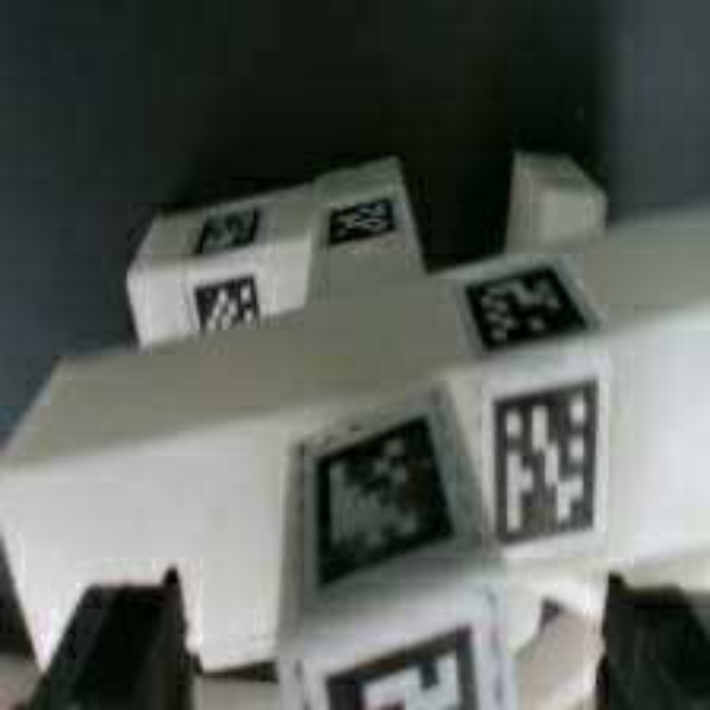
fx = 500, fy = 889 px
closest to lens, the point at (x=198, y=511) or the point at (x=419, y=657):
The point at (x=419, y=657).
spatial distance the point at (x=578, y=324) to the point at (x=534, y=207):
6.9 centimeters.
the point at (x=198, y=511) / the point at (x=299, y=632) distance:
3.9 centimeters.
